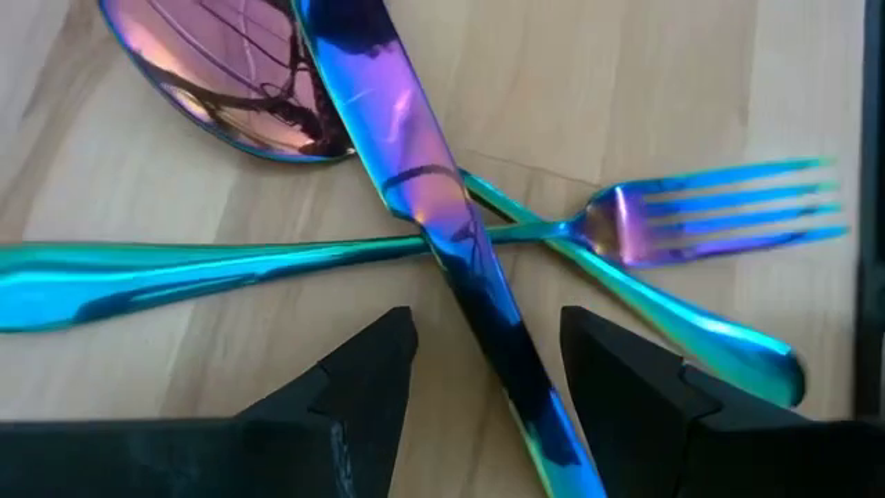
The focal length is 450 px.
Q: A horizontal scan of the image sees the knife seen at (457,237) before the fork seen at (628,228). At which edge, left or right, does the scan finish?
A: right
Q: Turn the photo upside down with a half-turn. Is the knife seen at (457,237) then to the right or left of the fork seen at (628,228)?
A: right
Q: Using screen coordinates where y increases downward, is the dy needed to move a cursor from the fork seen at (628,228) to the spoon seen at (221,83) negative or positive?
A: negative
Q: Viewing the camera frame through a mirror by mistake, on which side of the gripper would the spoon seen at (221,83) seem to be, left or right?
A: right
